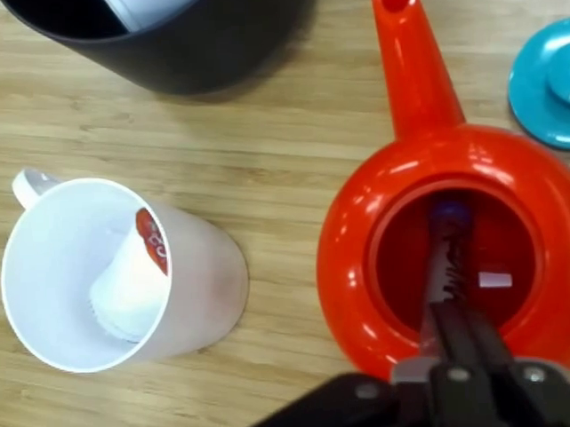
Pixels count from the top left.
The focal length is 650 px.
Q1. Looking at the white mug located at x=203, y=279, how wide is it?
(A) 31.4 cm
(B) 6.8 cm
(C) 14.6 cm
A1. B

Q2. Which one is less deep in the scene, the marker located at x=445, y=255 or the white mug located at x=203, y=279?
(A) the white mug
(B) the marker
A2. B

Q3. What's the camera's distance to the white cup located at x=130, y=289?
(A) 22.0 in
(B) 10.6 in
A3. B

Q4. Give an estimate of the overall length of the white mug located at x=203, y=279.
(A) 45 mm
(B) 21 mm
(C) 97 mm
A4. C

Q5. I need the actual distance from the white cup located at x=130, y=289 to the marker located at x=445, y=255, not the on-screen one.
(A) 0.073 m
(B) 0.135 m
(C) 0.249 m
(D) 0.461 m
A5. B

